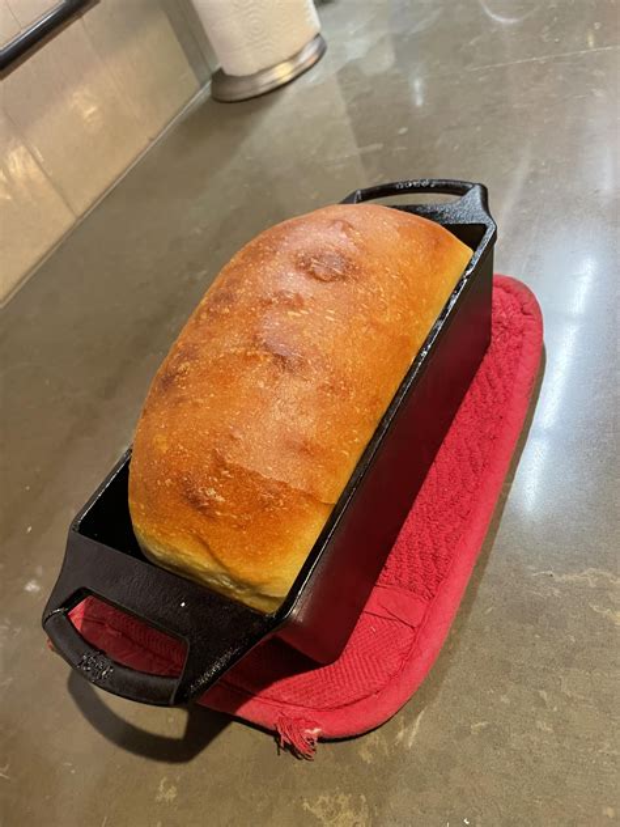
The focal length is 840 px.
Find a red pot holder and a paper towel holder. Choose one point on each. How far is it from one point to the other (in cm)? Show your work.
Red pot holder: at (402, 579), depth ≈ 43.7 cm
Paper towel holder: at (267, 76), depth ≈ 92.4 cm
Offset across the image ≈ 46.4 cm
Depth offset = 92.4 − 43.7 = 48.7 cm
Distance = √(offset across the image² + depth offset²) = √(46.4² + 48.7²) = 67.3 cm
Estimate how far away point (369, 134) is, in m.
0.785
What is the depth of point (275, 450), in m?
0.362
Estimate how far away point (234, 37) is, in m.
0.874
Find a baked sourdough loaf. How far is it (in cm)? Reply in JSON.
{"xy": [283, 394], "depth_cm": 37.1}
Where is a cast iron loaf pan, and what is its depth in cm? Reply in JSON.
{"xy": [342, 534], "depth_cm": 36.9}
